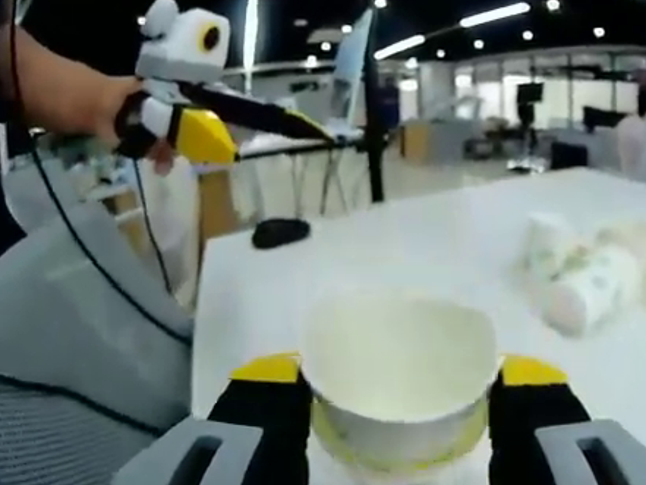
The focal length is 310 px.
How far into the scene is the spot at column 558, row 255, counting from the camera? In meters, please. 0.232 m
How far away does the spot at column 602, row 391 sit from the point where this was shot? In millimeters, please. 139 mm
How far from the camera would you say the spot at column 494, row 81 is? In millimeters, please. 4380 mm
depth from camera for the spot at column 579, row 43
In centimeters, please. 305.6 cm
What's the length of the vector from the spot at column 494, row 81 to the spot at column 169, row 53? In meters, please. 5.881 m
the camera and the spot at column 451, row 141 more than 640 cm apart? nope
